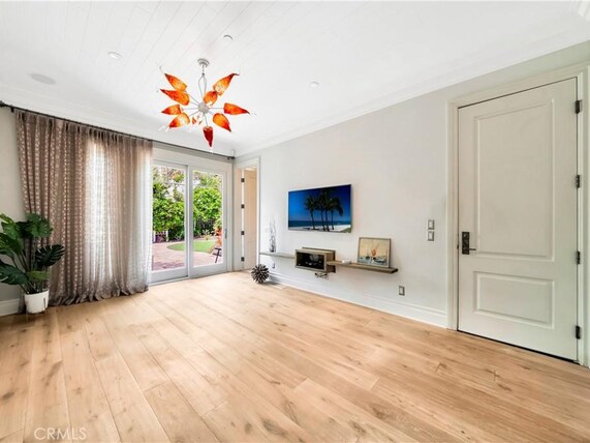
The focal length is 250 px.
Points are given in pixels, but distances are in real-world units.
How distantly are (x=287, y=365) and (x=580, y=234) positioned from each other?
8.81ft

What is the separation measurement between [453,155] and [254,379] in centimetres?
293

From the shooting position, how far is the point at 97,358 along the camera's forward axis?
203 centimetres

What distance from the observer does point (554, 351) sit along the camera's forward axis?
2310 mm

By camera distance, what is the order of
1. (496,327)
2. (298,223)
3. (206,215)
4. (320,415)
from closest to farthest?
1. (320,415)
2. (496,327)
3. (298,223)
4. (206,215)

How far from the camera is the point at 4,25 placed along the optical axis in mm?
1935

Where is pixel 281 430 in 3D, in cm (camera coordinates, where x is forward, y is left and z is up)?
(141, 9, -120)

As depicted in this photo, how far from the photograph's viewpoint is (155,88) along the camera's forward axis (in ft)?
9.79

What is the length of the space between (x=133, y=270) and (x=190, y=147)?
97.8 inches

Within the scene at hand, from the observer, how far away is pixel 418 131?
119 inches

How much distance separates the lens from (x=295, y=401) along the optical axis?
165 cm

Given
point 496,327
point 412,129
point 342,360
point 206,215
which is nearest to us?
point 342,360

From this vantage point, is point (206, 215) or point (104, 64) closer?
point (104, 64)

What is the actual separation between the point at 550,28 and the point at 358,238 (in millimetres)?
2651

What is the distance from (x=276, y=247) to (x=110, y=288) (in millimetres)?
2780

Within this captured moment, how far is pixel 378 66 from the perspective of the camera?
2.72m

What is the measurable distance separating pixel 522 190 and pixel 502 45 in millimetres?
1385

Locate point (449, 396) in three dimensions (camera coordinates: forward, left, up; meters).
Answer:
(1.76, -1.05, -1.21)

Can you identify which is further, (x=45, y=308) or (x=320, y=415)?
(x=45, y=308)

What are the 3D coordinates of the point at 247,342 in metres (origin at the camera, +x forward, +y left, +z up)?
(2.39, 0.48, -1.19)

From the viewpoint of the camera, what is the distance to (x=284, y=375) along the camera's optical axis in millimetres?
1911

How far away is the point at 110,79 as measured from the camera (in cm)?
275

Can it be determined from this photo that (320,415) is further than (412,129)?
No
